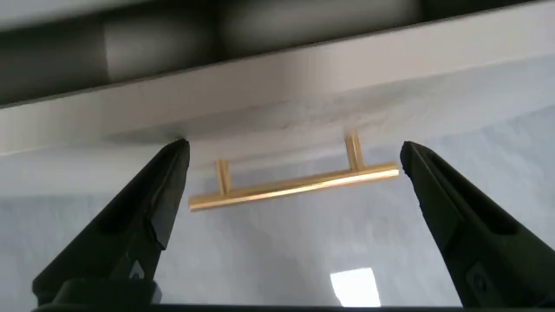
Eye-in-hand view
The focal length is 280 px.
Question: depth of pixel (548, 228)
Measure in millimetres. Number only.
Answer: 596

